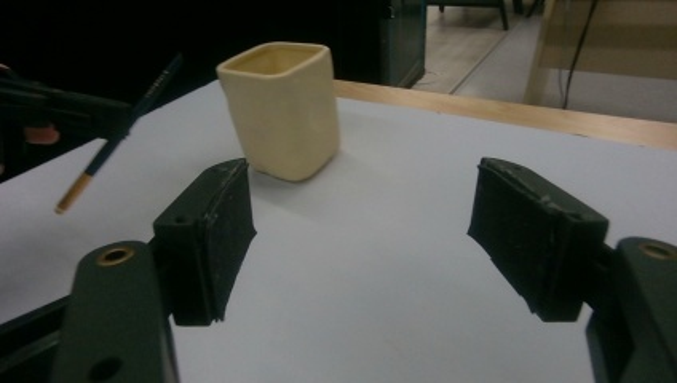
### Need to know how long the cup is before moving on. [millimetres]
140 millimetres

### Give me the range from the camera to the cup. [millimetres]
274 millimetres

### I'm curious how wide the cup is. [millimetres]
100 millimetres

